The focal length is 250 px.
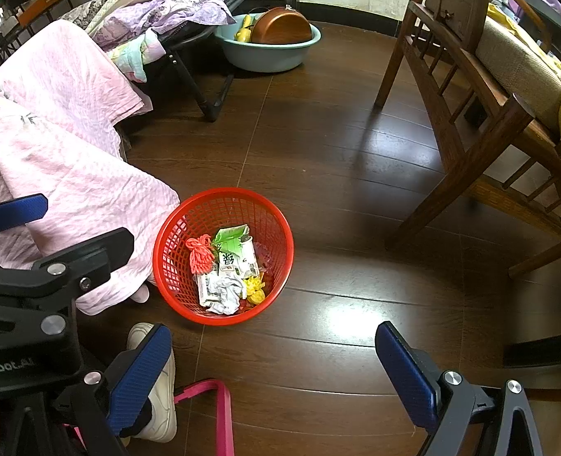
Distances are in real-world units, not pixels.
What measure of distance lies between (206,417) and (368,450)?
0.350 m

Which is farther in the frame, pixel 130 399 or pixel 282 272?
pixel 282 272

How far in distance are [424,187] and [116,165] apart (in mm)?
692

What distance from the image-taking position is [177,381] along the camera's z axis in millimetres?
414

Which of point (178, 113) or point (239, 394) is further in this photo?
point (178, 113)

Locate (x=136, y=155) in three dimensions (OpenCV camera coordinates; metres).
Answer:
(-0.426, -0.229, 0.654)

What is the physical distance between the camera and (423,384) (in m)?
0.063

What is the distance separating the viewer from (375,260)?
0.525 m

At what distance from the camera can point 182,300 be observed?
0.338 m

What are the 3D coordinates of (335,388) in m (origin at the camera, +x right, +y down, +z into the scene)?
(0.109, 0.309, 0.415)

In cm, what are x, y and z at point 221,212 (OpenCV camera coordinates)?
(-10.0, -2.8, 42.6)

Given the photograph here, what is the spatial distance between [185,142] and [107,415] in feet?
2.370

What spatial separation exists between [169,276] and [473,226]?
2.465 feet

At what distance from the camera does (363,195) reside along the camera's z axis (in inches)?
23.39

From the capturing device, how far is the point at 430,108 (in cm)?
36.6

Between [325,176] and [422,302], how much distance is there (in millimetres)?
376

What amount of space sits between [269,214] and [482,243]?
0.609 m

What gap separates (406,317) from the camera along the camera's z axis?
472mm

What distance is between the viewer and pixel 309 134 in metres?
0.677

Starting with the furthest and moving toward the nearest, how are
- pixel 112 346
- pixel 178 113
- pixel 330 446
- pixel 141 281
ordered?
1. pixel 178 113
2. pixel 112 346
3. pixel 330 446
4. pixel 141 281

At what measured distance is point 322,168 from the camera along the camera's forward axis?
625mm

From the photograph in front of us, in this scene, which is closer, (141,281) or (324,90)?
(141,281)

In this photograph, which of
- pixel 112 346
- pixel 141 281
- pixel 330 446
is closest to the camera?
pixel 141 281
